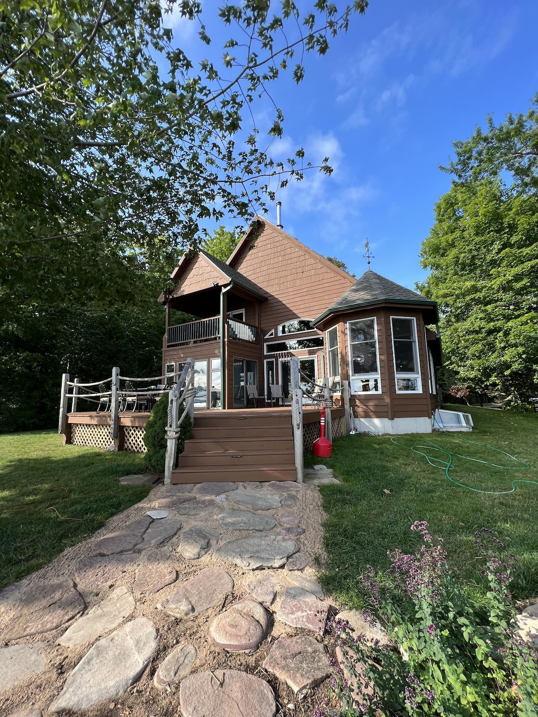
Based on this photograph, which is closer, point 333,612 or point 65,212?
point 333,612

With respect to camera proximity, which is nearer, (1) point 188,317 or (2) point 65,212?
(2) point 65,212

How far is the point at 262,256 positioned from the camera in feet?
46.1

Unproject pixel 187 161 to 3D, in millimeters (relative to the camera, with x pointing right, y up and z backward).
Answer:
(-1358, 3296, -5055)

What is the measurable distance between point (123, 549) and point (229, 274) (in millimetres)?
11398

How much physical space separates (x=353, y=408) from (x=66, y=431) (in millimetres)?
7869

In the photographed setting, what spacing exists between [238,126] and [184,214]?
180 centimetres

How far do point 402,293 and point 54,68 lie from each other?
8500mm

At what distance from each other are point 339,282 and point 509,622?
11682mm

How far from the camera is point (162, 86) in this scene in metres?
3.48

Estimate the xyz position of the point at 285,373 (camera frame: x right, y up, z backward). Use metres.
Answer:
(0.71, -0.66, -12.83)

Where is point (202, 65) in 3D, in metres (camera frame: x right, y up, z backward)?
(-0.83, 3.69, -3.81)

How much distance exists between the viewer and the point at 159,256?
5.99m

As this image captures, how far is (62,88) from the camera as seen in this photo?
386cm

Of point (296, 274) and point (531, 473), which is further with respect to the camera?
point (296, 274)

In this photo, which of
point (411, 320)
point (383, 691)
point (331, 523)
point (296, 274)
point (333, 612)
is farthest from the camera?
point (296, 274)

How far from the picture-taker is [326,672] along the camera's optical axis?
1.54 metres

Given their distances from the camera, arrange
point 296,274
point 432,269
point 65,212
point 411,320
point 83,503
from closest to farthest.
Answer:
point 83,503 → point 65,212 → point 411,320 → point 296,274 → point 432,269

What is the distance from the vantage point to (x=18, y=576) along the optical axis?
2.39 meters

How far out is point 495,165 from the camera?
17328mm

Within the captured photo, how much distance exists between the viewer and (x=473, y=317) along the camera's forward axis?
50.7 feet

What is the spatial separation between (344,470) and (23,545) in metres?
4.12

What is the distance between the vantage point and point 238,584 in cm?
230
